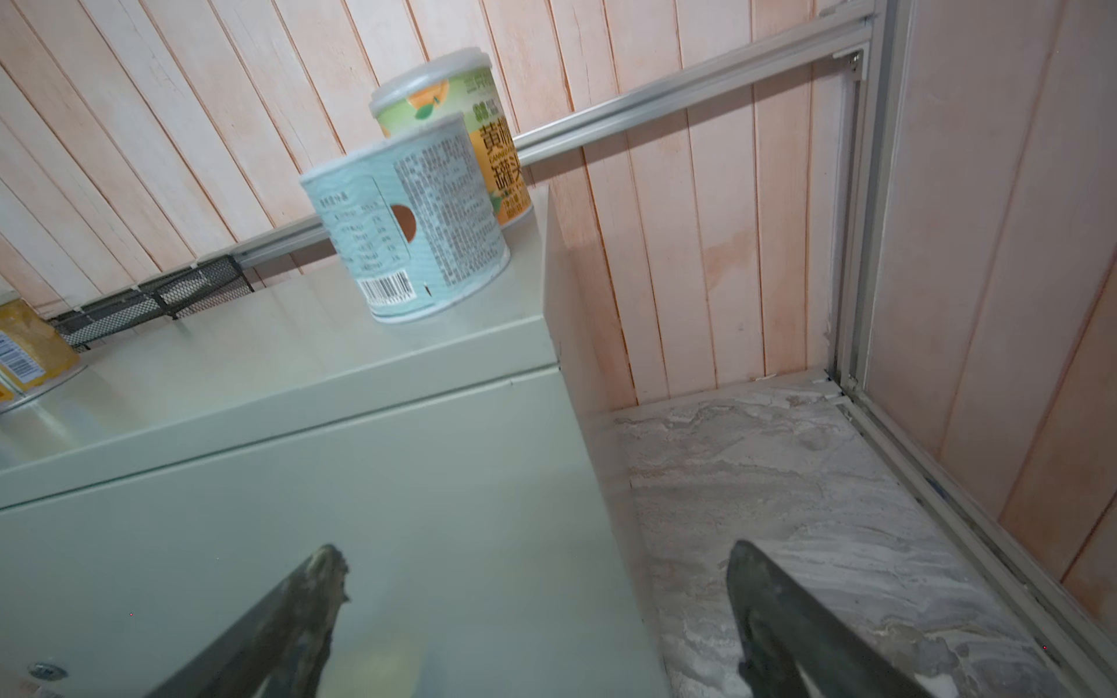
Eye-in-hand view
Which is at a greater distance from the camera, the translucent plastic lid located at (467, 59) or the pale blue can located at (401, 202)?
the translucent plastic lid
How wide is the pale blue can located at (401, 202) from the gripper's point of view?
67 millimeters
